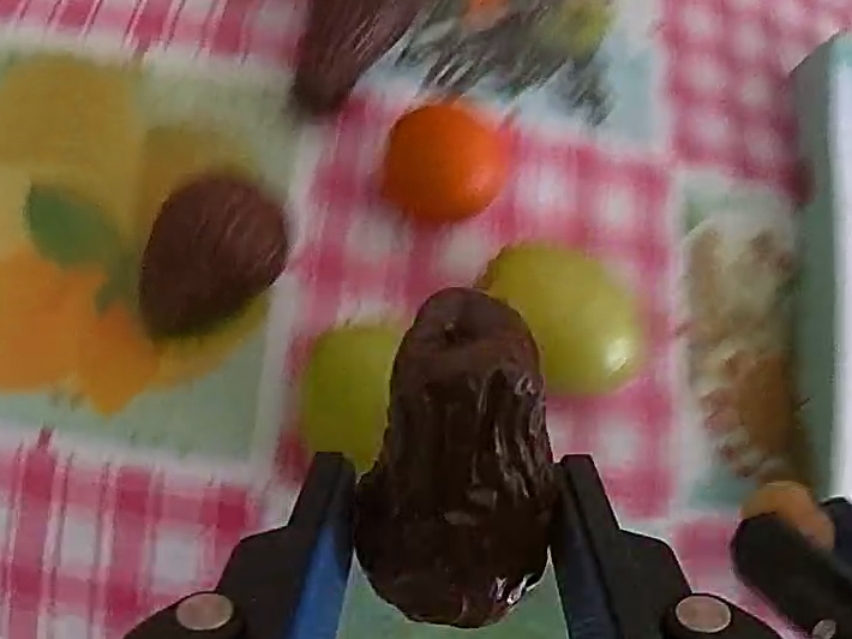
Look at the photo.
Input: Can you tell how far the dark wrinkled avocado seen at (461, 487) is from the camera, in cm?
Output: 9.9 cm.
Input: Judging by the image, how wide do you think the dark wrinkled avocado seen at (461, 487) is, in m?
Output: 0.026 m.
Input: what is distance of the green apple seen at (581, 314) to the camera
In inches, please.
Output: 7.5 in.
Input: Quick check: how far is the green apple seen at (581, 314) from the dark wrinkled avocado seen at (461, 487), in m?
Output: 0.099 m.
